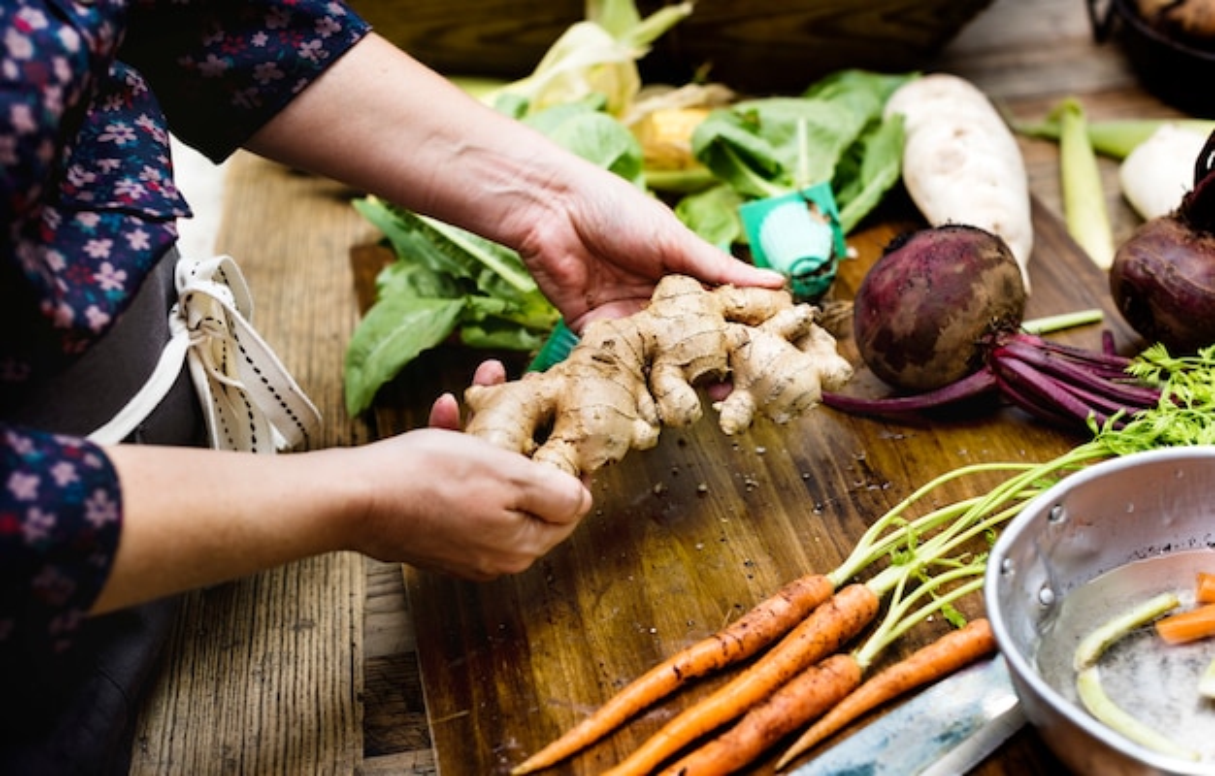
Q: Is the spot at (51, 90) farther from the camera than the beetroot at (975, 338), or is it the other way around?
A: the beetroot at (975, 338)
Q: How much is the distance from the daikon radish at (963, 161) to the carrot at (901, 681)?
A: 16.7 inches
Q: Depth to the daikon radish at (963, 161), please.
A: 45.9 inches
Q: Is the ginger root at (662, 377) less than 19 inches away from where the picture was taken? (yes/no)
A: no
Q: Estimate the distance between the camera and the carrot at (901, 681).
A: 34.0 inches
